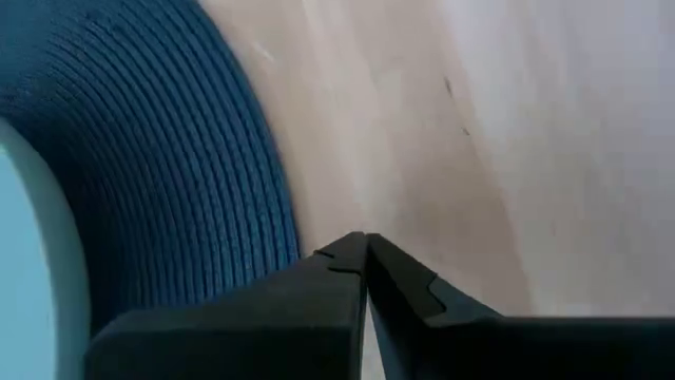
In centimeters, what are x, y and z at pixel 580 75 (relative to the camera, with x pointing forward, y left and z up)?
(9.5, -6.8, 3.2)

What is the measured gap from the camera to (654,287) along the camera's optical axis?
9.1cm

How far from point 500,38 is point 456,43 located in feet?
0.04

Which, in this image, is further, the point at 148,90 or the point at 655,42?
the point at 148,90

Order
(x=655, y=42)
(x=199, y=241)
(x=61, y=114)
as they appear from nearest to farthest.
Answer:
(x=655, y=42) → (x=199, y=241) → (x=61, y=114)

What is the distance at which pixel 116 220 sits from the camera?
155 millimetres

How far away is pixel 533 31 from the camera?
9.8 cm

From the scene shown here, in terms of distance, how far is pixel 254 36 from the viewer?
0.423ft

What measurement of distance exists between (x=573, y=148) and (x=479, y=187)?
27 millimetres

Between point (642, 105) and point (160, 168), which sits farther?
point (160, 168)

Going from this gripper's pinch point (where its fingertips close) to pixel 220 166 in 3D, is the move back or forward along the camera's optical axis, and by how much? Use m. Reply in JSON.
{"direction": "forward", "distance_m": 0.025}

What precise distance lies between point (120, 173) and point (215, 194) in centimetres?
5.3

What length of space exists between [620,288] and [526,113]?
2.17 inches

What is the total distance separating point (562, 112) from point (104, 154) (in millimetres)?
181

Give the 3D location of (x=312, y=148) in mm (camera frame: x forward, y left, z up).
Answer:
(123, 8, 15)

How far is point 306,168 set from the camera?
4.87 inches

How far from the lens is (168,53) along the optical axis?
14.2cm

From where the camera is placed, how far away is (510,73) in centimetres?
10.1

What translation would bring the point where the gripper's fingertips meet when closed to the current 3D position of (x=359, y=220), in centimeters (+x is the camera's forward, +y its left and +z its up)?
(0.9, 0.3, 0.8)

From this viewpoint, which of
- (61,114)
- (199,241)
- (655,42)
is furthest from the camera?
(61,114)

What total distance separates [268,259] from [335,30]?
86 millimetres

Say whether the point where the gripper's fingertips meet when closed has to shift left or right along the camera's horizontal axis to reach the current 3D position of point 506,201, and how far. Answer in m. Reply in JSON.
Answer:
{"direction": "right", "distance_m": 0.041}

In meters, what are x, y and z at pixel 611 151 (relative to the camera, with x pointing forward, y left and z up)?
(0.093, -0.076, 0.011)

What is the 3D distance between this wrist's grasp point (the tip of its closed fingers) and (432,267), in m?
0.02

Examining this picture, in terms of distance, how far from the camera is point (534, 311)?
0.10 metres

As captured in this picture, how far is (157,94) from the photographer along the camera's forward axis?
14.4 cm
